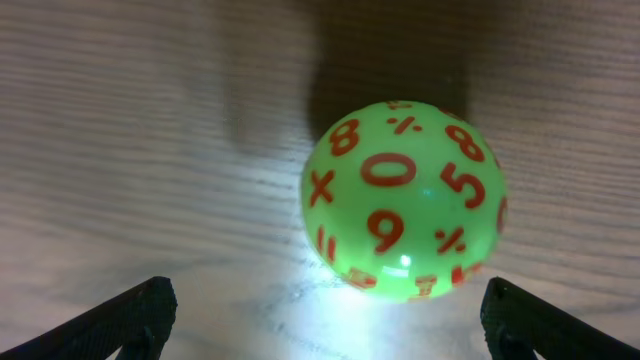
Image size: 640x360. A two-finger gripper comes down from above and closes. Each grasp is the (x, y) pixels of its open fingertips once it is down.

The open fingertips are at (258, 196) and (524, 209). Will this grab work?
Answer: Yes

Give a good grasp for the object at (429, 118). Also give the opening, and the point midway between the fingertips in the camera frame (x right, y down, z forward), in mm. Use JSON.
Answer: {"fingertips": [[278, 224], [521, 136]], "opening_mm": 83, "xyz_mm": [22, 1, 106]}

